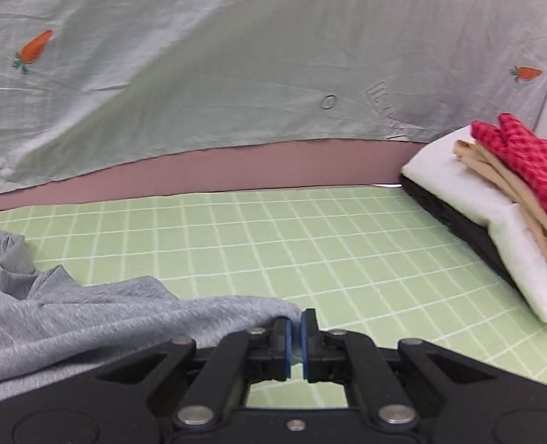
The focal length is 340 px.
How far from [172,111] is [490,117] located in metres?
0.59

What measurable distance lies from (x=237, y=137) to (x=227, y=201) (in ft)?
0.31

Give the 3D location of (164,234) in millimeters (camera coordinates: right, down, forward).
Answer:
(-133, 14, 402)

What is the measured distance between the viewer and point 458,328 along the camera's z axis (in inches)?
12.50

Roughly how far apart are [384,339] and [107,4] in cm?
48.6

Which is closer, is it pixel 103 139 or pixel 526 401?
pixel 526 401

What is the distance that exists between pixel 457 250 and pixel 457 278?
0.07 metres

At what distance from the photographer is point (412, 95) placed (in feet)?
1.77

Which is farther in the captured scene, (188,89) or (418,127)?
(418,127)

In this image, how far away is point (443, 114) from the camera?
579mm

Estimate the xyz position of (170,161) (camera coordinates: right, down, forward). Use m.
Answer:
(-0.148, -0.086, 0.472)

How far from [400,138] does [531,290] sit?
0.36 metres

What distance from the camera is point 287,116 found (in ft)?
1.65

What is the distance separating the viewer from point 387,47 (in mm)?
468

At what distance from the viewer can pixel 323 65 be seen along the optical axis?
0.47 meters

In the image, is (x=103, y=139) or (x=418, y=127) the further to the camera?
(x=418, y=127)

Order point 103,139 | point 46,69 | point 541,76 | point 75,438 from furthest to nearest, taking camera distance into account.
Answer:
point 541,76 → point 103,139 → point 46,69 → point 75,438

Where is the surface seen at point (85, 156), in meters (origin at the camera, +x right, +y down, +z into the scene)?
(-0.266, -0.093, 0.426)

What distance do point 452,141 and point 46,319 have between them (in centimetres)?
58.8

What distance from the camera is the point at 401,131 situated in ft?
1.90

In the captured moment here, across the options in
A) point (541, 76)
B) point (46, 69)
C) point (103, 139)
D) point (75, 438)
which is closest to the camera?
point (75, 438)

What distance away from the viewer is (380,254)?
41.5 cm

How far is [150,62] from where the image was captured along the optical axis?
14.78 inches
